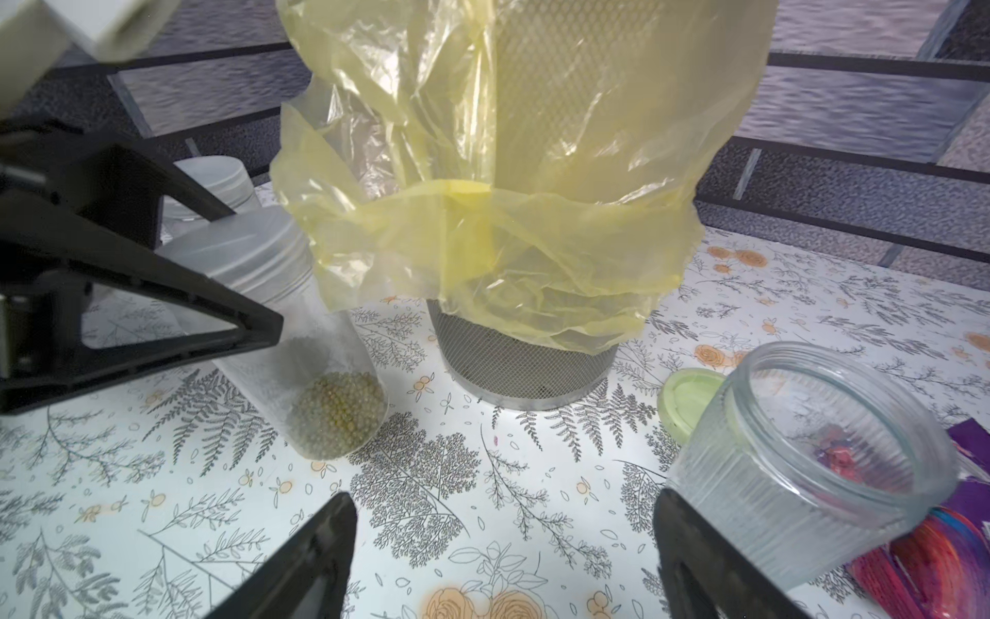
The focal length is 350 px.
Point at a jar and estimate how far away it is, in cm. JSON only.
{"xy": [311, 383], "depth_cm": 19.2}
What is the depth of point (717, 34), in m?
0.137
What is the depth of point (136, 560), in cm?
22.3
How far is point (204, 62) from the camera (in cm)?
57.1
